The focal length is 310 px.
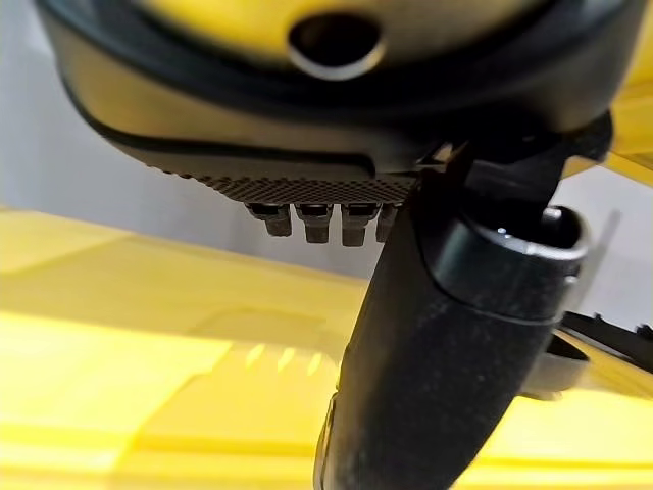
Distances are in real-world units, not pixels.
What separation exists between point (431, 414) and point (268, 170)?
0.064 metres

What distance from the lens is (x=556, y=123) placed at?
5.6cm

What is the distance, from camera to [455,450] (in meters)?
0.068

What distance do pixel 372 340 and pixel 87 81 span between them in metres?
0.073

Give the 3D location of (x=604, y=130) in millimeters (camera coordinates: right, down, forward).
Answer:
(51, -26, 61)

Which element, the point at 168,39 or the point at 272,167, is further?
the point at 272,167

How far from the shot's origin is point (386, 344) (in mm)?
71

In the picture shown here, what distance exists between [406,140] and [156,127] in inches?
1.82

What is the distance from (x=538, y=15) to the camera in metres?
0.045

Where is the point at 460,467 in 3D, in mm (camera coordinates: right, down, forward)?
(26, 46, 70)

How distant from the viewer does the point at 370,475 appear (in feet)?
0.248

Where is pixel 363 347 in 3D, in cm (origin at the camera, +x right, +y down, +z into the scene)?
(0.5, 2.1, 7.6)

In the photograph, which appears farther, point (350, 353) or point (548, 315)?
point (350, 353)

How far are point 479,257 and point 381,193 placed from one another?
32 millimetres

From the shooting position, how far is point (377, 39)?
4.7cm

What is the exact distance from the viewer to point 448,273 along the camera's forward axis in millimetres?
60

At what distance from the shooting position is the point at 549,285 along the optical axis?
0.057m

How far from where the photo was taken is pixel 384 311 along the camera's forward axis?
0.235 feet

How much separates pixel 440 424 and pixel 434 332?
2.1cm

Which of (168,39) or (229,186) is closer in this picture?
(168,39)
